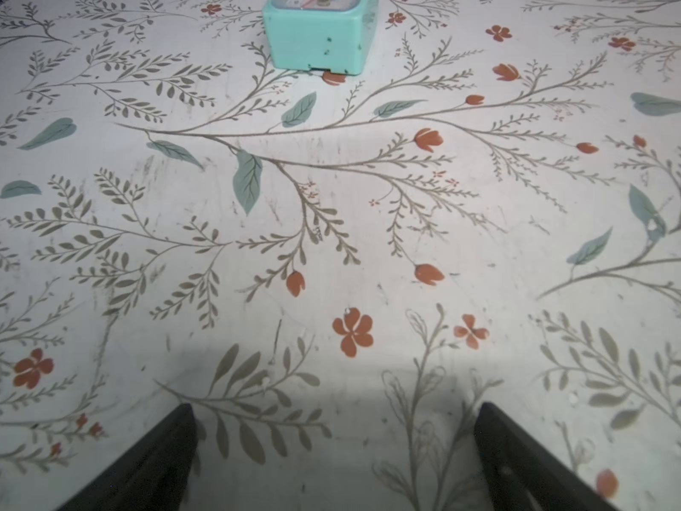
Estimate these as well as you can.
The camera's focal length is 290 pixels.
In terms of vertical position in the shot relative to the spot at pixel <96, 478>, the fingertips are further up.
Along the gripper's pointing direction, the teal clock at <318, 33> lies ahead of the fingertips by 5.4 inches.
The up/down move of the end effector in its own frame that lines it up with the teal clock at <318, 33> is 4.7 inches up.
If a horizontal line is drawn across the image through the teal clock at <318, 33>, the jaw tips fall below it.
